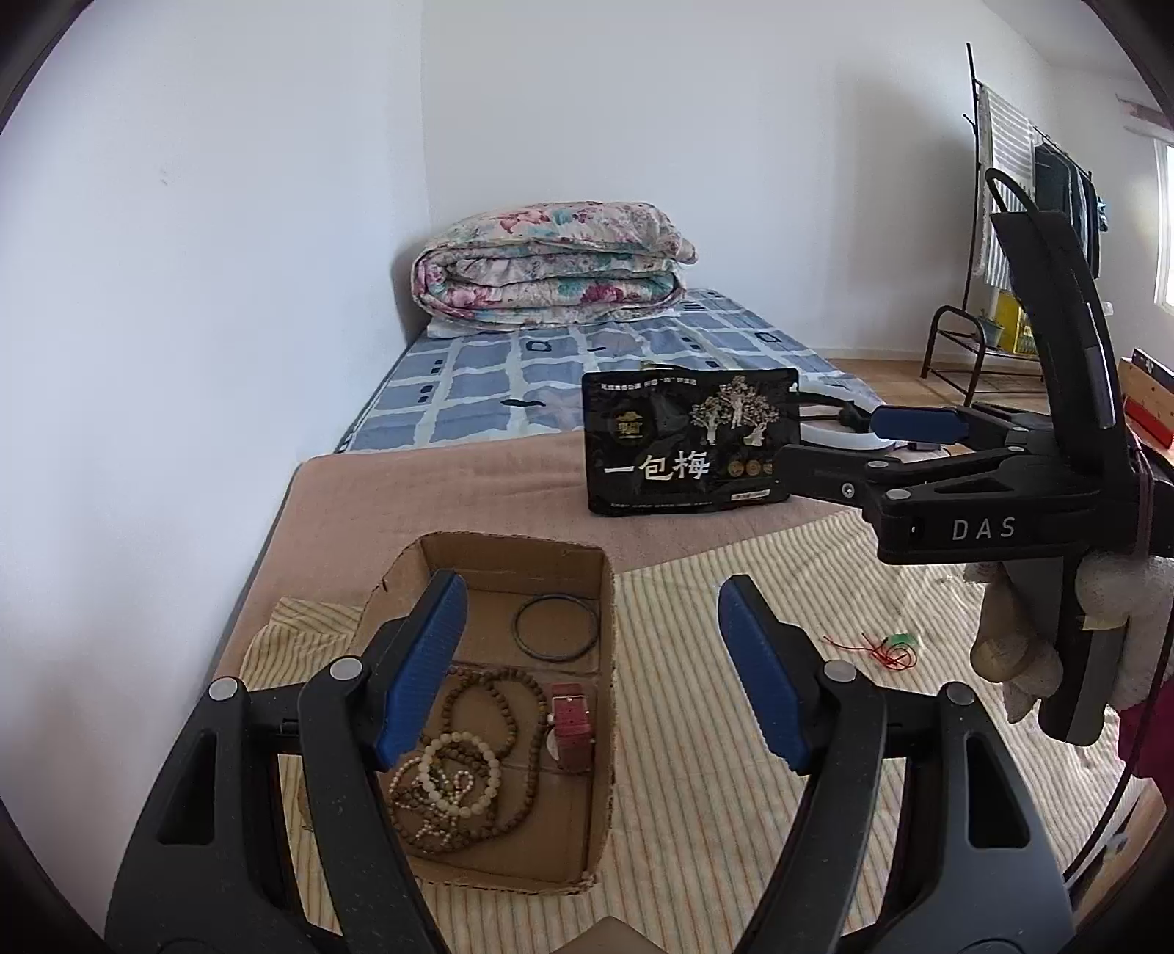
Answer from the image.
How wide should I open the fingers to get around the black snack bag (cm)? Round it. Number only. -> 15
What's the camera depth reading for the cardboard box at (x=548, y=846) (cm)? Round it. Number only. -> 20
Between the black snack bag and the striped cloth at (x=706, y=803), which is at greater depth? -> black snack bag
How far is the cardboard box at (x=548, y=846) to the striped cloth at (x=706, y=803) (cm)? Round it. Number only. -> 10
